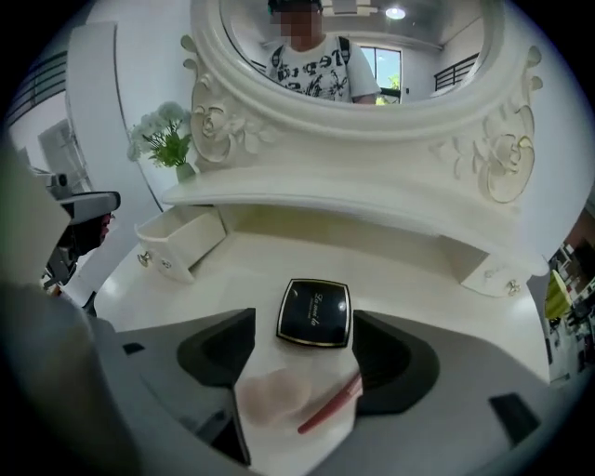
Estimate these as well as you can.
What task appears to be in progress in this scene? Handling cosmetics on a vanity table
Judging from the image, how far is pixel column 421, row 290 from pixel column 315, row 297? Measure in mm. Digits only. 144
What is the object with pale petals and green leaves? It is a bunch of flowers.
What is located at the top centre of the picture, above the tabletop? An ornate framed mirror
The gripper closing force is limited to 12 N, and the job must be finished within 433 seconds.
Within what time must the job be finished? The job must be finished within 433 seconds.
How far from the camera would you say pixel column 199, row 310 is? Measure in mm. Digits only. 140
